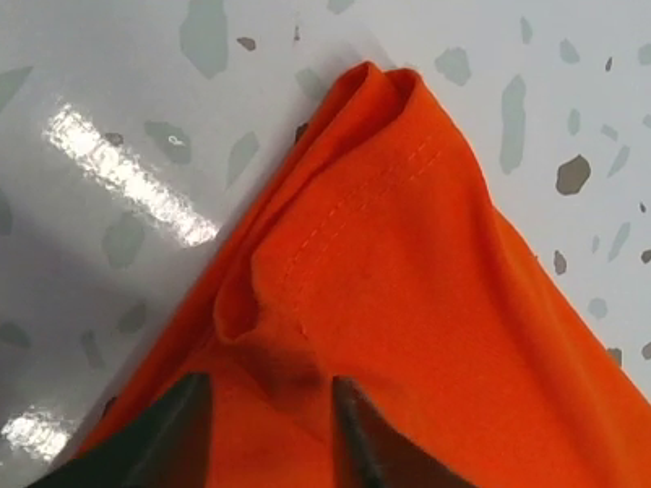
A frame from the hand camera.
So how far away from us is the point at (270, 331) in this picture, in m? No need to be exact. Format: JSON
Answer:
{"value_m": 0.17}
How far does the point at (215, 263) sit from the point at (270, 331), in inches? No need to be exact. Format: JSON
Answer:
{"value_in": 1}
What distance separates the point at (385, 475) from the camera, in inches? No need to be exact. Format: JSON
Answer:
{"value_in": 3}
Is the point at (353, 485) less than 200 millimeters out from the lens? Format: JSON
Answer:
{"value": true}
